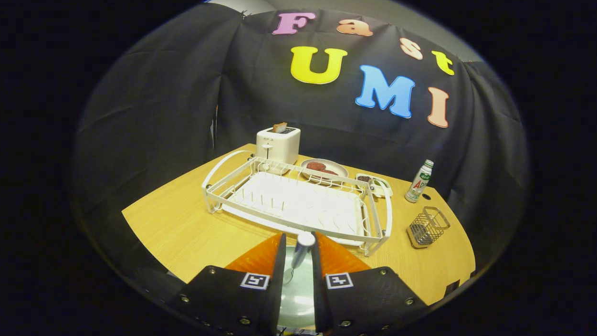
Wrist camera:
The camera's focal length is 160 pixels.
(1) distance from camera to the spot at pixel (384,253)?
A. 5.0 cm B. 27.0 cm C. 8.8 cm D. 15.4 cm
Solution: B.
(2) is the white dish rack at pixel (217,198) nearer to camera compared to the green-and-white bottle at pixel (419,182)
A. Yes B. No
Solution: A.
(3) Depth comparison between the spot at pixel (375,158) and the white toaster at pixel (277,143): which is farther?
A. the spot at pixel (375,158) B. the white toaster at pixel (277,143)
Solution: A.
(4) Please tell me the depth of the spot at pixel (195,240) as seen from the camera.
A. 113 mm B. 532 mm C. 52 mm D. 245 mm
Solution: D.
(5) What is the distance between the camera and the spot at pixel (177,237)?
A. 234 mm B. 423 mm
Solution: A.
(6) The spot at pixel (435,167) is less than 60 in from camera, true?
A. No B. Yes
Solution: B.
